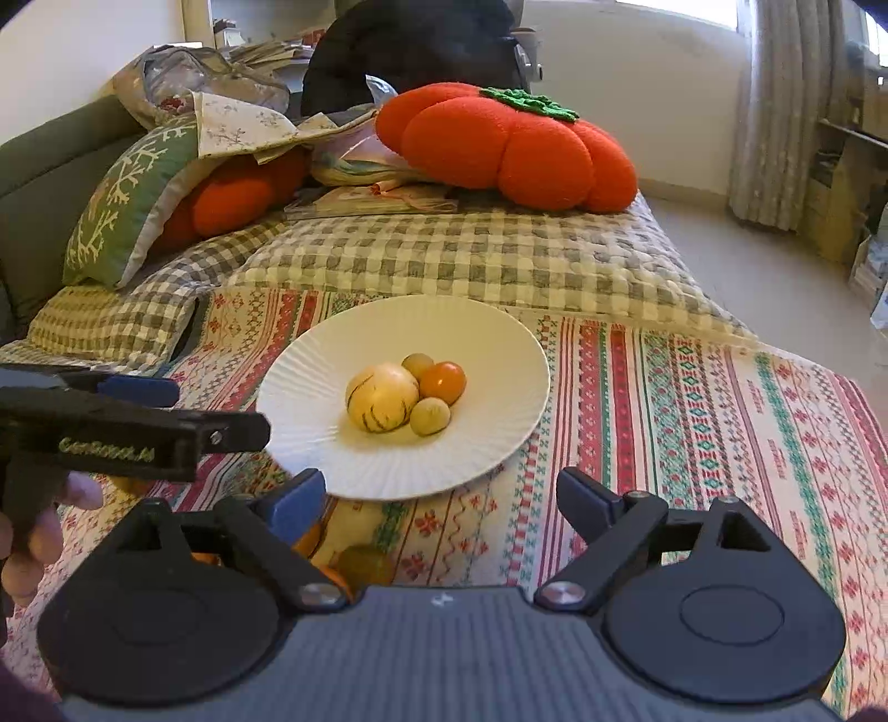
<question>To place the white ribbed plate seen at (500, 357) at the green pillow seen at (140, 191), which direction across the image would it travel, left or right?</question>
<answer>left</answer>
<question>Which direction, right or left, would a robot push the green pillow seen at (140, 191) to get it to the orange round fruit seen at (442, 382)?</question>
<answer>right</answer>
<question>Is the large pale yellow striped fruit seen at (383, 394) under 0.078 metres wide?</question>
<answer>yep</answer>
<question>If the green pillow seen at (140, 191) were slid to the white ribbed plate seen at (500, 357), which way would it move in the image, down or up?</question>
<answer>down</answer>
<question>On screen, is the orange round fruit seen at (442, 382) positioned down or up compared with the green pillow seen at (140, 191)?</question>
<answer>down</answer>
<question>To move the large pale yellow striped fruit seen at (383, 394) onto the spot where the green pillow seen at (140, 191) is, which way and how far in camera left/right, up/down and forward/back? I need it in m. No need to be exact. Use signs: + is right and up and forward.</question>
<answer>-0.37, 0.26, 0.12</answer>
